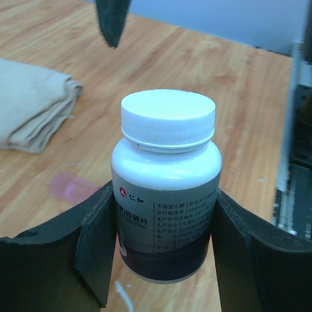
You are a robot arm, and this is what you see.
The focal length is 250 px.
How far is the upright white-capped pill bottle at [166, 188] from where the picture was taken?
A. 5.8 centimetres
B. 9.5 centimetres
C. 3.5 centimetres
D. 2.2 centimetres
B. 9.5 centimetres
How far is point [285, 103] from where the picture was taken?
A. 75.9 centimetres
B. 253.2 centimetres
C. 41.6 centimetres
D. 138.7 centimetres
C. 41.6 centimetres
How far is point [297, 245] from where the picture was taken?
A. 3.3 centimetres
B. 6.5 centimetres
B. 6.5 centimetres
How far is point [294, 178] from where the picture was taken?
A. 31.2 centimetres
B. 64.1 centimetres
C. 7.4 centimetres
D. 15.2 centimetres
A. 31.2 centimetres
